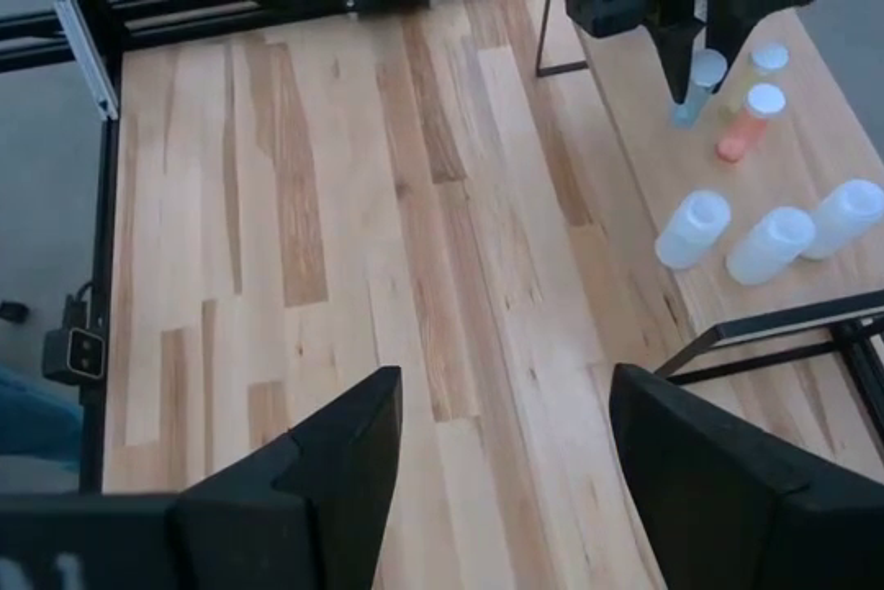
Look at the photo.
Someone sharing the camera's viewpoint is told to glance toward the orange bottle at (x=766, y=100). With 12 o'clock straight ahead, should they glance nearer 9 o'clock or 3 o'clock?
3 o'clock
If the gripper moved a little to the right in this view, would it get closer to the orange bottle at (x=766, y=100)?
yes
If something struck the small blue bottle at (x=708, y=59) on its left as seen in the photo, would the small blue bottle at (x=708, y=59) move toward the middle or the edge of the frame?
the edge
